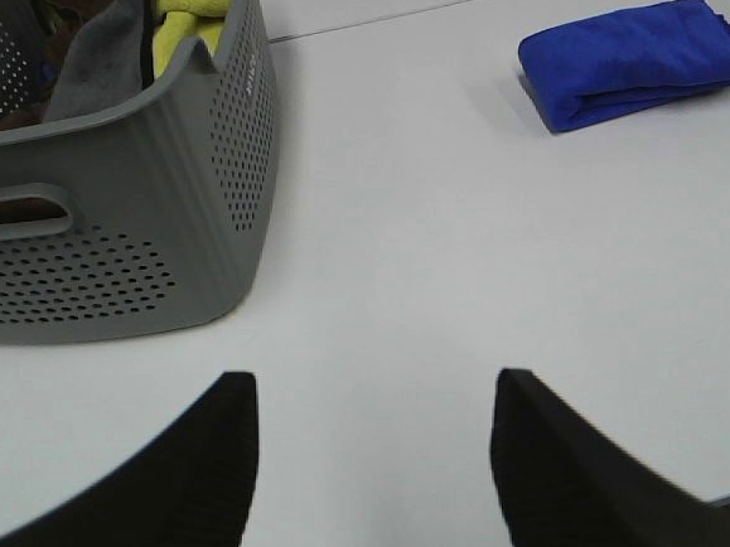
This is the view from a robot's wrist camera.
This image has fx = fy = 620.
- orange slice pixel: Not found
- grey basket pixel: (163, 228)
